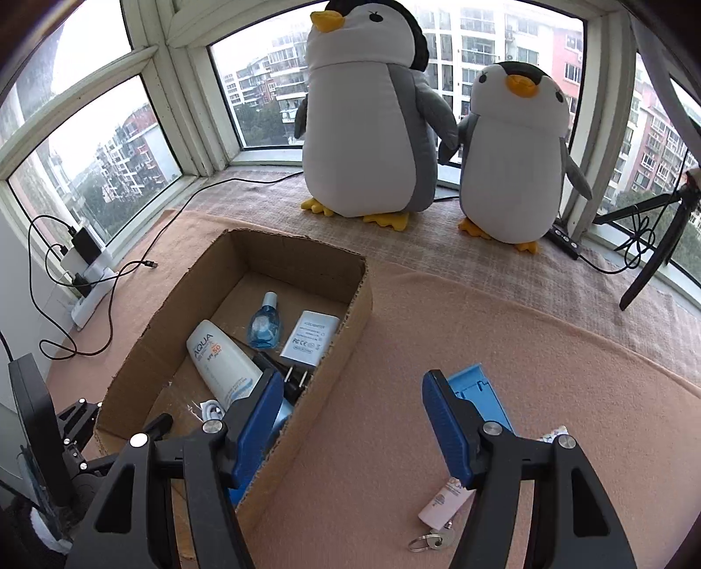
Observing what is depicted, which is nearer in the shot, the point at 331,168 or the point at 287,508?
the point at 287,508

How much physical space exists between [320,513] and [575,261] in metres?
0.386

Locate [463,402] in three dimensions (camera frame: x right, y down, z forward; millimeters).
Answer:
(39, 35, 85)

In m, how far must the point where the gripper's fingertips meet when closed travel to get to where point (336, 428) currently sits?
0.087

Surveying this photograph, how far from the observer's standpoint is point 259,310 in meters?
0.242

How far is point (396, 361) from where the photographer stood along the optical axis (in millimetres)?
218

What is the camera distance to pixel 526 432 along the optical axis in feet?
0.539

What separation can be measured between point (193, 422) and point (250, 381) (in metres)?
0.085

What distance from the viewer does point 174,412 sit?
8.05 inches

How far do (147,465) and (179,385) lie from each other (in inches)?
8.28

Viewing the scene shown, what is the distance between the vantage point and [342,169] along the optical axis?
0.917 feet

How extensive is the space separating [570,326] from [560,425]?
4.02 inches

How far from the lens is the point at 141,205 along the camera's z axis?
0.435m

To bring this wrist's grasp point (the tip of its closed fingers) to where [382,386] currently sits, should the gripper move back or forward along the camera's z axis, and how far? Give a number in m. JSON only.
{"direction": "forward", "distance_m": 0.078}

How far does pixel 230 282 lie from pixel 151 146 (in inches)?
18.10

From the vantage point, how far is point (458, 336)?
0.223 m

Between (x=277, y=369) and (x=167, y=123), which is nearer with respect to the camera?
(x=277, y=369)

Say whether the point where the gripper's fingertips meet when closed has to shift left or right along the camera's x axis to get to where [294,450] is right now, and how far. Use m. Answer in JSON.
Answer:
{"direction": "left", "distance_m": 0.042}

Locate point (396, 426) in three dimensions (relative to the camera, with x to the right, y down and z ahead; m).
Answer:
(0.034, 0.092, 0.187)

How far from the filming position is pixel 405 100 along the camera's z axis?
8.36 inches

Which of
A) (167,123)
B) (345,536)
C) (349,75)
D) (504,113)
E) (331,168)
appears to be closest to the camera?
(345,536)

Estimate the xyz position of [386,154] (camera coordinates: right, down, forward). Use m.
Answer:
(0.036, -0.158, 0.253)

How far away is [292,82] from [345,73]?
241 millimetres

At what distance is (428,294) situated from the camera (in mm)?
252

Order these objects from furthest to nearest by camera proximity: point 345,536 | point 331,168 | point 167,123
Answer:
point 167,123
point 331,168
point 345,536

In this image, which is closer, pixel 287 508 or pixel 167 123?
pixel 287 508

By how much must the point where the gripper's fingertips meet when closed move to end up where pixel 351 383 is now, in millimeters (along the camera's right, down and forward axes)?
(-1, 28, 83)
